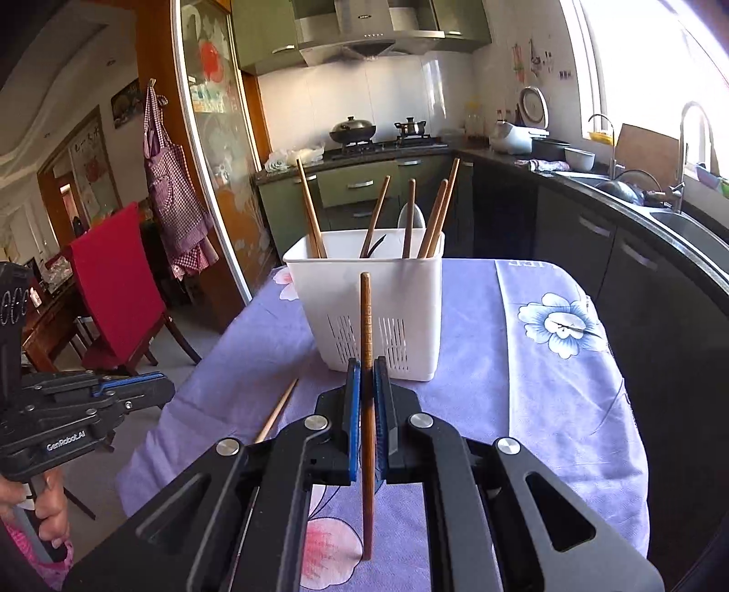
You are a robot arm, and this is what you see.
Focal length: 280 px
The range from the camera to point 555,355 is 11.3 in.
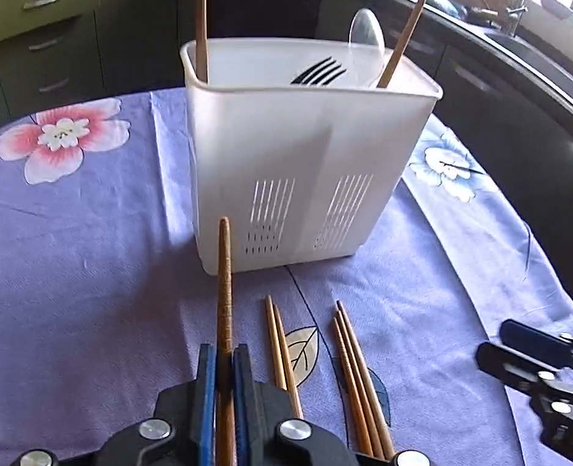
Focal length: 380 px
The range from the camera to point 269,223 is 9.6 in.
